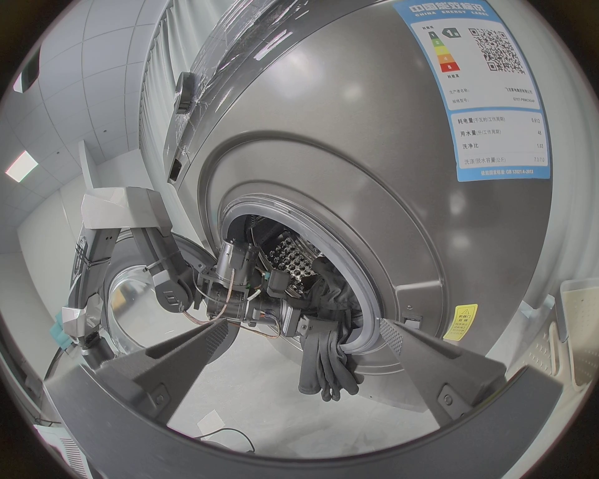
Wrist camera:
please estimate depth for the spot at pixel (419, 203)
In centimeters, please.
~8.3 cm
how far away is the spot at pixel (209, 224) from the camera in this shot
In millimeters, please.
~324 mm
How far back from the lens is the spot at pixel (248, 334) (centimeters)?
~77.1 cm
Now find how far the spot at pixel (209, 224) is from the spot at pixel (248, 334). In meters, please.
~0.712 m
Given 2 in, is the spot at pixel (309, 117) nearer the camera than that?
no
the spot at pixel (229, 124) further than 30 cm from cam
no
